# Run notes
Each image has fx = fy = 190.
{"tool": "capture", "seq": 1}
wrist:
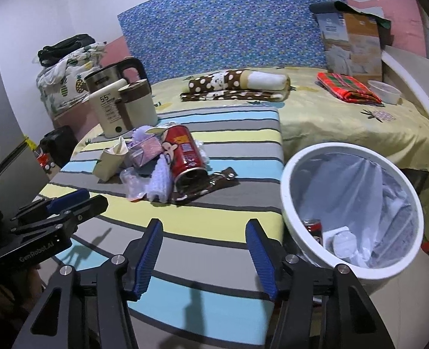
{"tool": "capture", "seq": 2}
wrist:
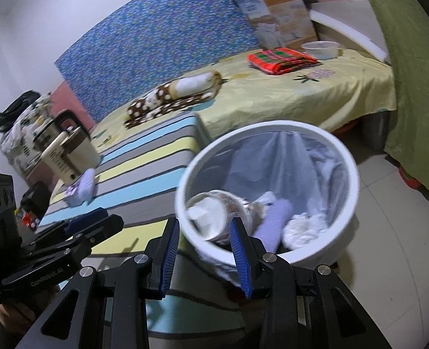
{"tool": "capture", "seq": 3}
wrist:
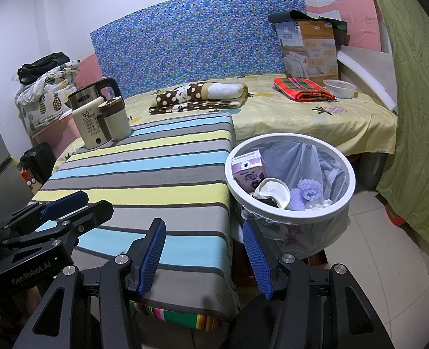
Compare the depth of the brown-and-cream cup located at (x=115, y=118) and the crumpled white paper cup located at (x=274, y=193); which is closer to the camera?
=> crumpled white paper cup
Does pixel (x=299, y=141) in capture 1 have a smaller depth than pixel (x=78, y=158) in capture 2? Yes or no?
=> No
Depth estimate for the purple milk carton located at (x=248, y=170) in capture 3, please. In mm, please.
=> 276
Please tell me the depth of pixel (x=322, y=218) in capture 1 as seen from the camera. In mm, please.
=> 306
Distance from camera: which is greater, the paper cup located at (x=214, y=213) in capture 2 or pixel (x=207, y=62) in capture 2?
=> pixel (x=207, y=62) in capture 2
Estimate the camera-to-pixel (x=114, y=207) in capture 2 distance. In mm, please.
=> 303
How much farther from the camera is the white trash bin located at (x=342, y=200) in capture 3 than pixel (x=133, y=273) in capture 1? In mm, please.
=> 151
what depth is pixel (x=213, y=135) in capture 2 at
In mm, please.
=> 601
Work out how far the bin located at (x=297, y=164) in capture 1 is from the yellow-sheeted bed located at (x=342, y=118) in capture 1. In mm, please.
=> 439
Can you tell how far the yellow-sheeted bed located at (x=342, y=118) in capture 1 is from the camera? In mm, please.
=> 502
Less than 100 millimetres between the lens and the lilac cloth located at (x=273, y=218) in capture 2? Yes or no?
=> No
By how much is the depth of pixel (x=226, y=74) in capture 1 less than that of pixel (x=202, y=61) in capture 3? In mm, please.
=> 587
